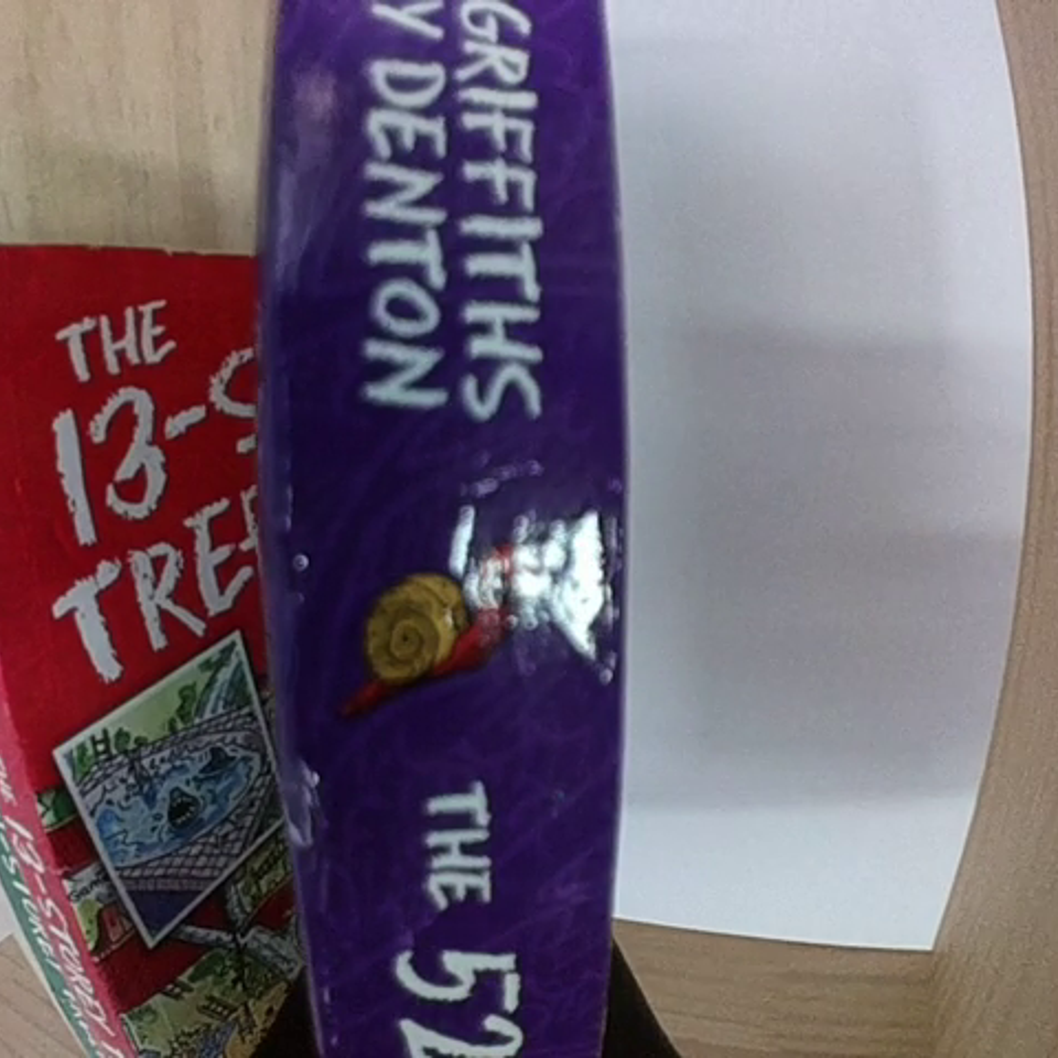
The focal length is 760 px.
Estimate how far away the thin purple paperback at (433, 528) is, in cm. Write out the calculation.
Real size ≈ 2.5 cm
Endpoints: (263, 528), (622, 528)
Size in pixels = 622 − 263 = 359 px
Distance = focal length × real size / size in pixels = 760 × 2.5 / 359 = 5.3 cm
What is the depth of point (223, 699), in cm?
11.2
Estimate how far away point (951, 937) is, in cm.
22.0
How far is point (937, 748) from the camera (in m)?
0.373
